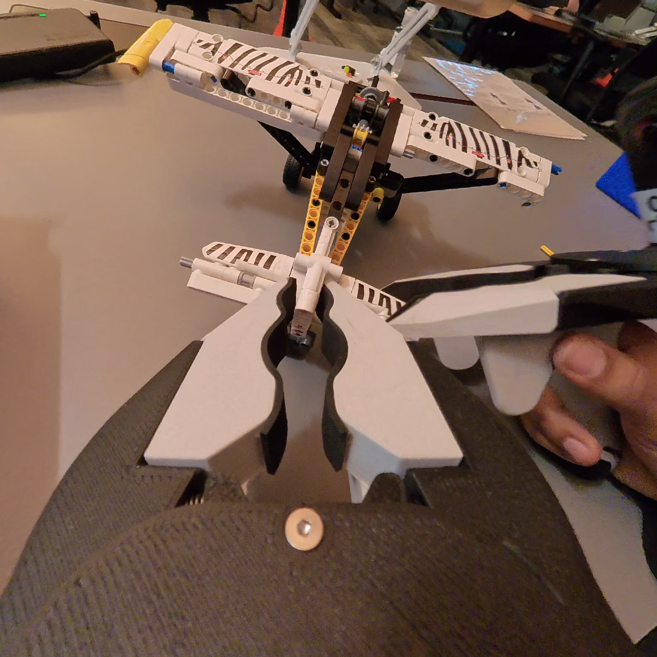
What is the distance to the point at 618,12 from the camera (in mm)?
4569

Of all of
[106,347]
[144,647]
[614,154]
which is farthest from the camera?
[614,154]

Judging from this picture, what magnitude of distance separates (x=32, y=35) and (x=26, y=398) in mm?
346

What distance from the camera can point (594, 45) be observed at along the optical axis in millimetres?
1723

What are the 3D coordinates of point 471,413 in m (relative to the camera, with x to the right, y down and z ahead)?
(0.032, 0.019, 0.077)

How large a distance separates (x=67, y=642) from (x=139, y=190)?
0.883 ft

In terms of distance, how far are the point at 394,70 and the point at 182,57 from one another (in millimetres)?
478

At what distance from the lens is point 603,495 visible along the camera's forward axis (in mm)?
206

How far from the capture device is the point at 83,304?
0.575ft

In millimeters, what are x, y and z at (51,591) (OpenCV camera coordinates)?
(-41, 38, 47)

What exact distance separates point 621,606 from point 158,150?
42.4 centimetres

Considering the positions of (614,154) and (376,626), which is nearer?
(376,626)

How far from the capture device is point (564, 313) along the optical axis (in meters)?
0.126

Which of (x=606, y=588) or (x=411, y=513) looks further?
(x=606, y=588)

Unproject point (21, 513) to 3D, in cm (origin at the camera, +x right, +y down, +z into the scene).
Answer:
(-12.3, 7.3, 12.5)

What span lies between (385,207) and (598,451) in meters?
0.217

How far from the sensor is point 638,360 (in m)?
0.158

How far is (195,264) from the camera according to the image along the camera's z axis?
0.154 metres

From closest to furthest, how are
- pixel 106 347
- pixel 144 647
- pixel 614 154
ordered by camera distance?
pixel 144 647
pixel 106 347
pixel 614 154

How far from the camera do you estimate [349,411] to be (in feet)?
0.247

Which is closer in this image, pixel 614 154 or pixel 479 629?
pixel 479 629

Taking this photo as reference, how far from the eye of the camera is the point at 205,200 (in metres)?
0.249

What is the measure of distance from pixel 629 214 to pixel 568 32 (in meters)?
2.171
